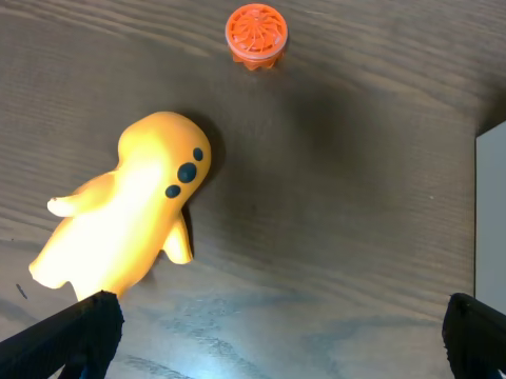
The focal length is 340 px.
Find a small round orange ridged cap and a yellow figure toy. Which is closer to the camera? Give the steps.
Small round orange ridged cap: at (255, 25), depth ≈ 28.3 cm
Yellow figure toy: at (121, 224), depth ≈ 21.0 cm
Comparison: 21.0 < 28.3
Answer: yellow figure toy
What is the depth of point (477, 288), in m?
0.272
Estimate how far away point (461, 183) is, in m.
0.291
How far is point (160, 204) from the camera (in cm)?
22.0
